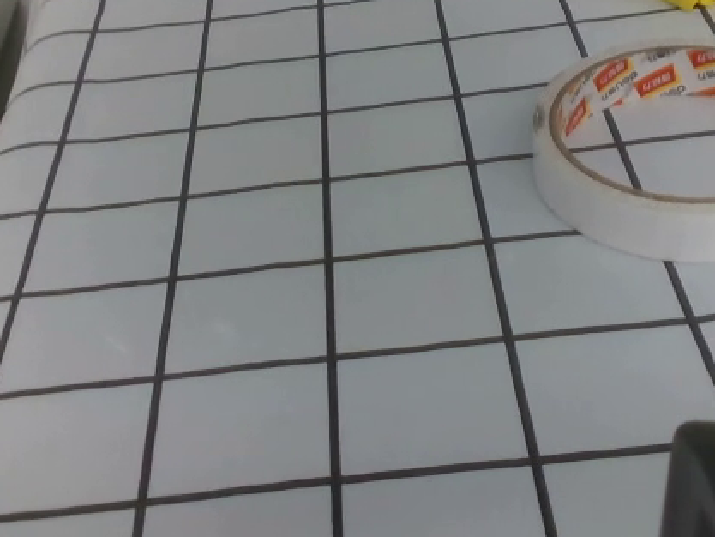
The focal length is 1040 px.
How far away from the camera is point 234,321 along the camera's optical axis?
314 millimetres

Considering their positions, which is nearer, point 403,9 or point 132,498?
point 132,498

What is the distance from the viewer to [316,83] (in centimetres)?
41.1

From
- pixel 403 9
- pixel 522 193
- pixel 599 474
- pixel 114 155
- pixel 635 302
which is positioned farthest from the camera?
pixel 403 9

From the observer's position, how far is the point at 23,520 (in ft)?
0.884

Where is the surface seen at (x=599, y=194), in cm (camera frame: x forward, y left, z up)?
(31.1, -7.2, 2.2)

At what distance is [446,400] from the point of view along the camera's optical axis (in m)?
0.282

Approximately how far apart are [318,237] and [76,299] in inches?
3.12

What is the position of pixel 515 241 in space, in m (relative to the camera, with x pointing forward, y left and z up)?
(0.326, -0.049, 0.009)

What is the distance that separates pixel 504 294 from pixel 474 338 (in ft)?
0.066

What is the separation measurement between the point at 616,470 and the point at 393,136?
16.1 cm

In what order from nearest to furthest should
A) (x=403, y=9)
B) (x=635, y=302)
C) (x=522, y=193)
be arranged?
(x=635, y=302) → (x=522, y=193) → (x=403, y=9)

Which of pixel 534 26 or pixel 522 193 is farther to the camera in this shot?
pixel 534 26

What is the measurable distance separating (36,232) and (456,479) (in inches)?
7.03

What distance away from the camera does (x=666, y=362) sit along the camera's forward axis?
283mm

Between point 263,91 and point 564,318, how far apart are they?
0.558 ft

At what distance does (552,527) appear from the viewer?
250 mm

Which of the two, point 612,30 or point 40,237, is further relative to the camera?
point 612,30

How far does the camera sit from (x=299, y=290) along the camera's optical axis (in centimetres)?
32.1

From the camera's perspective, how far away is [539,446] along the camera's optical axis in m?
0.267

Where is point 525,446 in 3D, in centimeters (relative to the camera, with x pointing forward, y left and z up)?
(26.7, -4.3, -4.5)

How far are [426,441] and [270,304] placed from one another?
2.84 inches

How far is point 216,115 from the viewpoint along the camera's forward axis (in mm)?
402
